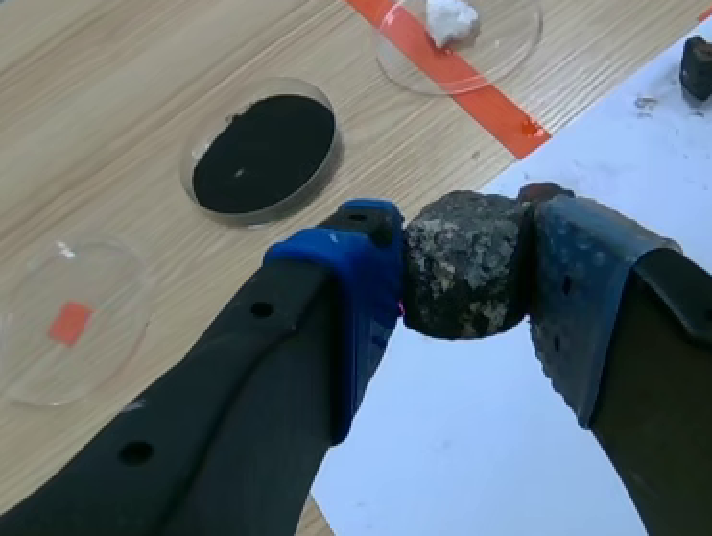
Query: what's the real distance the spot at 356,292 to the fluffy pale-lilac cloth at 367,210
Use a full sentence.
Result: This photo doesn't show any fluffy pale-lilac cloth.
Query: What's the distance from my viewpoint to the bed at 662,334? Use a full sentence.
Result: I don't see a bed.
